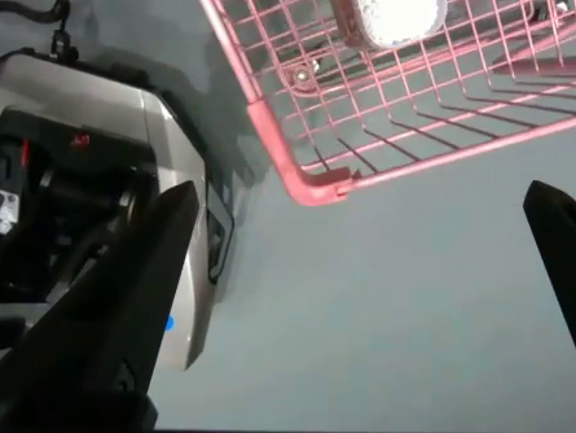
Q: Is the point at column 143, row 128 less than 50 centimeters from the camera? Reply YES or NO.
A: NO
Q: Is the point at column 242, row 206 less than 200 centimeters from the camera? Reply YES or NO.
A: YES
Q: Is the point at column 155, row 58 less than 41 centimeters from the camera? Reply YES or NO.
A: NO
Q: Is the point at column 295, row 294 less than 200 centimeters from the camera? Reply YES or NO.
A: YES
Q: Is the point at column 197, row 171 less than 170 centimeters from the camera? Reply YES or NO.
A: YES
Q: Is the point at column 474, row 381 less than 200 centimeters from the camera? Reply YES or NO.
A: YES
